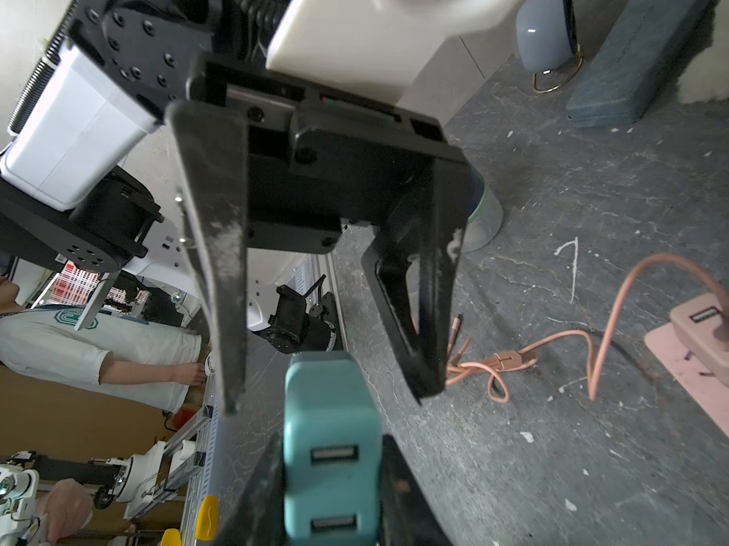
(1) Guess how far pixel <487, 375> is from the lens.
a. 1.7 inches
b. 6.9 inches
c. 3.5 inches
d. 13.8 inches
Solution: d
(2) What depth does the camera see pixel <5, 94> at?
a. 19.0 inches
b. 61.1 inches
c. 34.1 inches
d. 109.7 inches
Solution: a
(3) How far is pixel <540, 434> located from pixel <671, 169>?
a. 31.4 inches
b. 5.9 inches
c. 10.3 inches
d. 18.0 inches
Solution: c
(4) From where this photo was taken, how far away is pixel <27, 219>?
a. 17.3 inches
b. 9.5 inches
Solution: b
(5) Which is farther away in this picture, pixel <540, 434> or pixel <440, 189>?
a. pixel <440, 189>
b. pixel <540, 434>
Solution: b
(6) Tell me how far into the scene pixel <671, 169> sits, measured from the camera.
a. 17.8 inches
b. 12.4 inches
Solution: b
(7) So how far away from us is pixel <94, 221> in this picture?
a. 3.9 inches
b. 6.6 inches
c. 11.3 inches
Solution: c
